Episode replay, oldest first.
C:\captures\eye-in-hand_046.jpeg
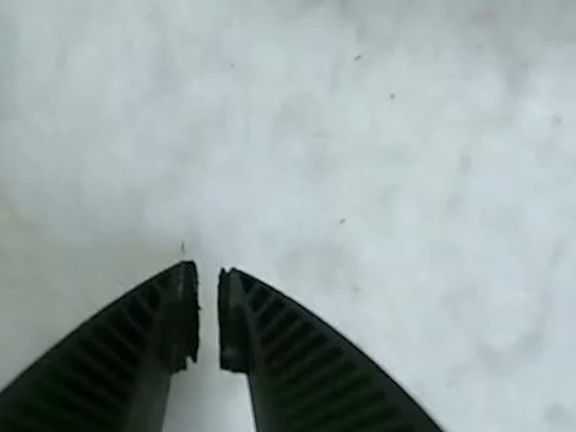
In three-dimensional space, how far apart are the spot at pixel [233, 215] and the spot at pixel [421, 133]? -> Somewhere around 4.2 cm.
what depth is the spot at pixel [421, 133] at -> About 13.9 cm.
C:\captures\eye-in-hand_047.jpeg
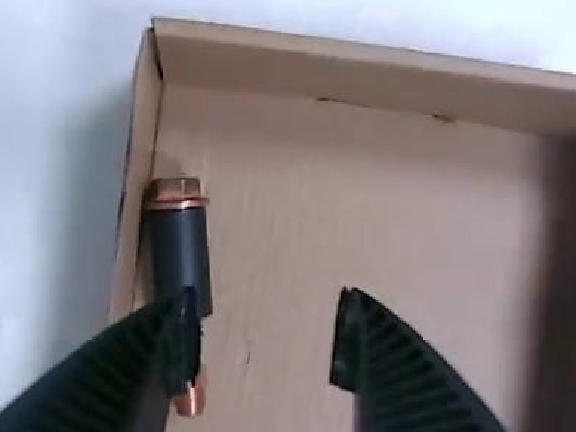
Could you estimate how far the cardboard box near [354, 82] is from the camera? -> About 17.9 cm.
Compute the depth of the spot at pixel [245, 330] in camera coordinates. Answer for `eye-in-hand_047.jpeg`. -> 20.7 cm.
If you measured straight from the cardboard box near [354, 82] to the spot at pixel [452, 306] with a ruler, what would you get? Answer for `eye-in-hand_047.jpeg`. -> That's roughly 8.1 cm.
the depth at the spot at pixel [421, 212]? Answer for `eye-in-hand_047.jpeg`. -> Maybe 21.2 cm.
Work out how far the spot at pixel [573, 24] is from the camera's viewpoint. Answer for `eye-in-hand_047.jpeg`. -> It's roughly 21.9 cm from the lens.
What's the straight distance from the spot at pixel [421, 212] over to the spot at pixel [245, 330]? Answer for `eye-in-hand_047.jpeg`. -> They're about 6.6 cm apart.
